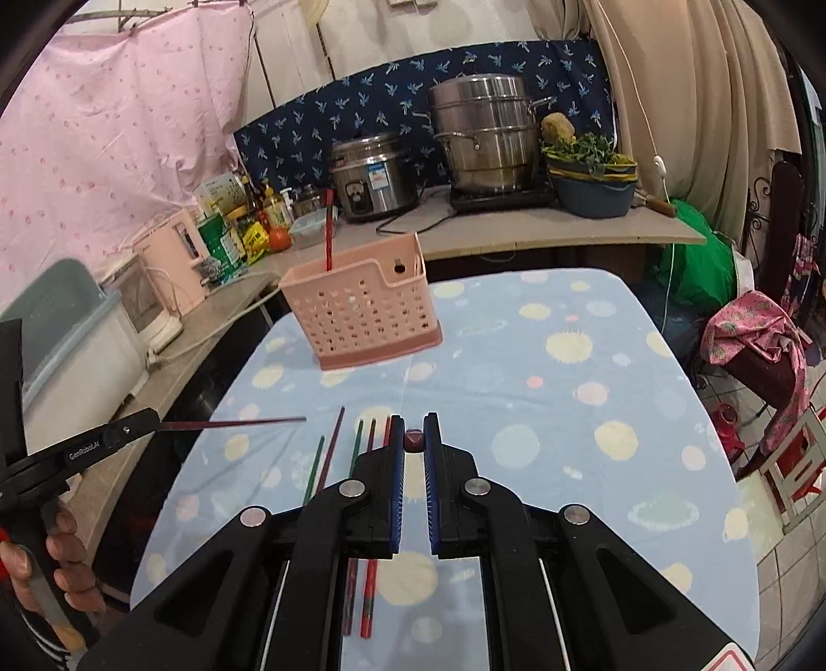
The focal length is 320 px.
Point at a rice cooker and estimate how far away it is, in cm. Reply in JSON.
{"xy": [369, 178], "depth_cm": 81.2}
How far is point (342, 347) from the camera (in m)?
0.44
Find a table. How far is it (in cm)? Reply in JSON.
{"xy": [567, 412], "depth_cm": 30.0}
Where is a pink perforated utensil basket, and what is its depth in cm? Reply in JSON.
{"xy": [364, 318], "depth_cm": 41.0}
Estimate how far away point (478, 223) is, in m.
0.71
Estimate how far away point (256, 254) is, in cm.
91.9
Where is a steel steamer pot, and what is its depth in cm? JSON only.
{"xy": [486, 139], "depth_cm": 63.2}
